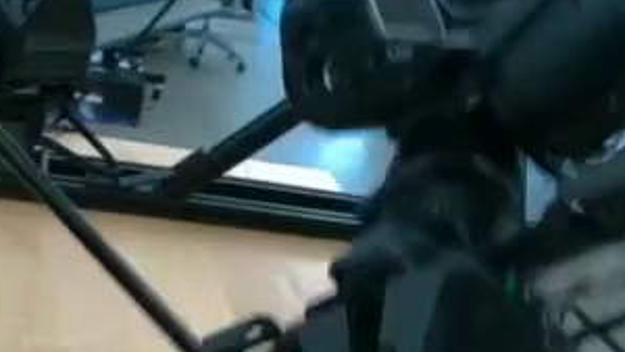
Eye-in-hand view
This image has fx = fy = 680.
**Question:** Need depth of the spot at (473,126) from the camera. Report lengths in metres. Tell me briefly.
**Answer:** Estimated at 0.281 meters.

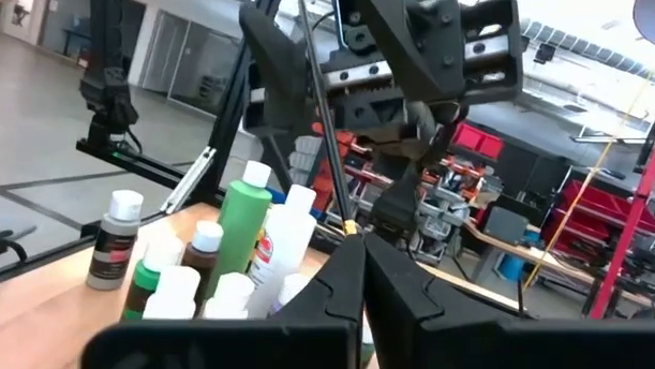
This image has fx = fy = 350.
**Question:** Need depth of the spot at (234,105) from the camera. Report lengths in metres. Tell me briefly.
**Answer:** Estimated at 0.645 meters.

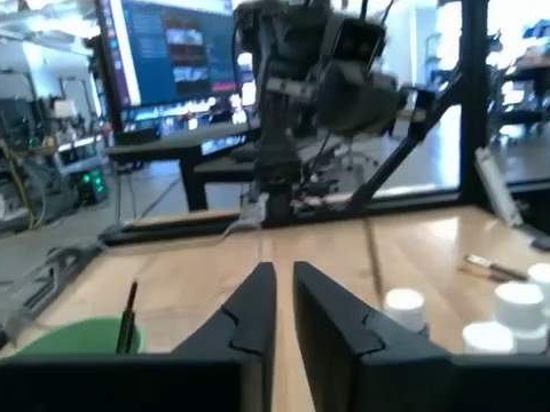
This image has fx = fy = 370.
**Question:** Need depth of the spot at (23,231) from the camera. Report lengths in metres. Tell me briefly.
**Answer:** Estimated at 3.889 meters.

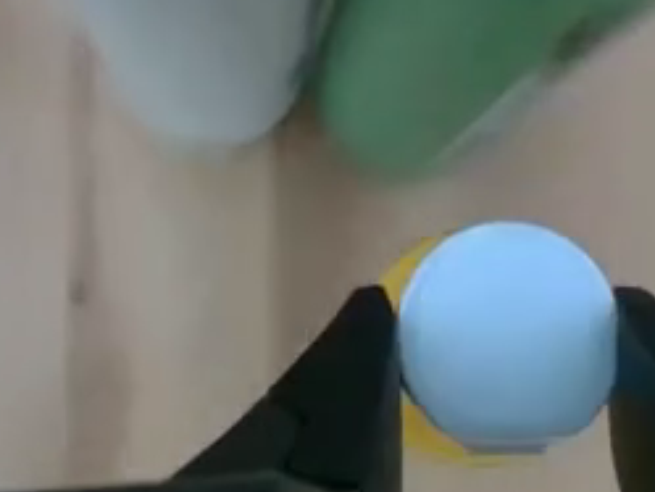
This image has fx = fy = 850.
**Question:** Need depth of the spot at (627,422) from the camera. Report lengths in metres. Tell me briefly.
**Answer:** Estimated at 0.088 meters.

